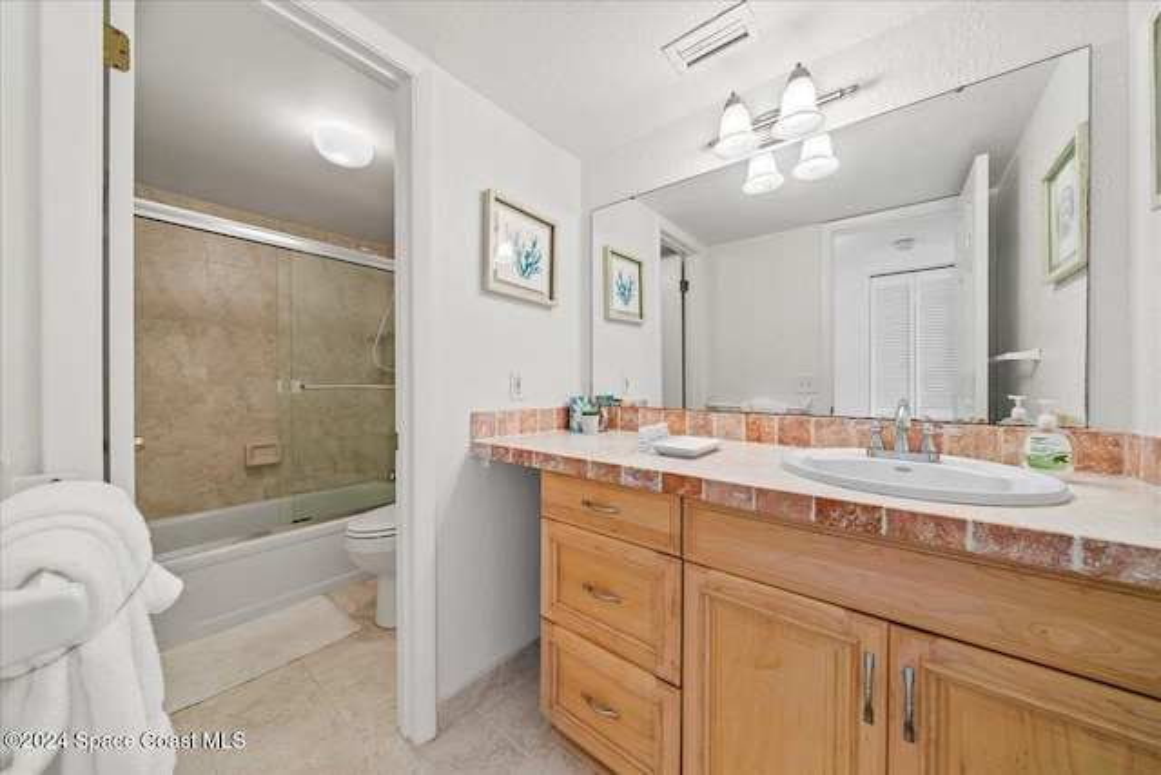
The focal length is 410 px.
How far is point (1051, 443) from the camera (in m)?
0.923
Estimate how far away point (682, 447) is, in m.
1.185
